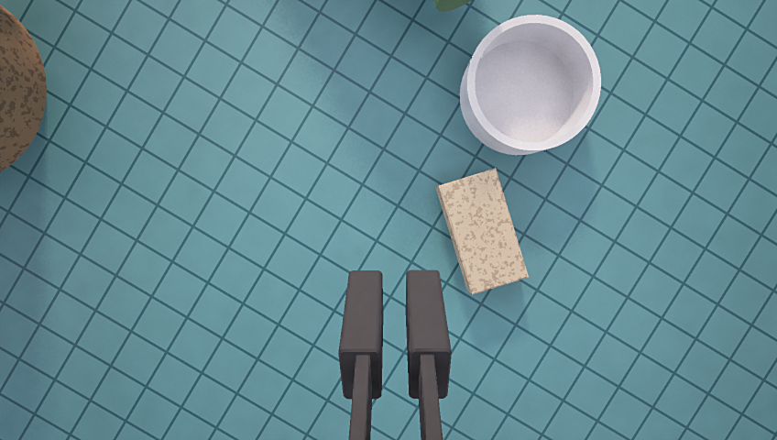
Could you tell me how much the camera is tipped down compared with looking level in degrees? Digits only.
88
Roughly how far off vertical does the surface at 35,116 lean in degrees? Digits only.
0
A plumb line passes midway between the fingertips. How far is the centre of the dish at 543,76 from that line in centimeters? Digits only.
9.8
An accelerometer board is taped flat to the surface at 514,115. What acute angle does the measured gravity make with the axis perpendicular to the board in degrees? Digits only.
0
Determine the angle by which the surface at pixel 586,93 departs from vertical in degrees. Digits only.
1
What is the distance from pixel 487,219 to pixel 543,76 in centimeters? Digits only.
7.2
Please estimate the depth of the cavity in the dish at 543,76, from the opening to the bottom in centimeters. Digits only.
1.8
